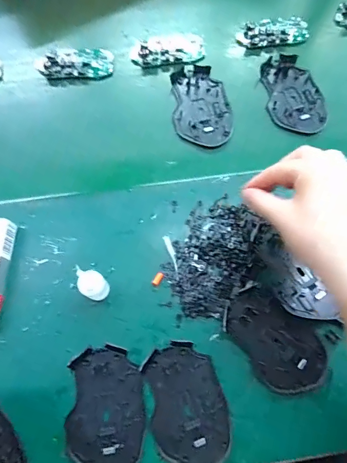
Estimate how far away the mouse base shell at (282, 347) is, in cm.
35.4
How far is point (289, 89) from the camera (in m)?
0.452
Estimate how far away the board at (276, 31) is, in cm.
48.7
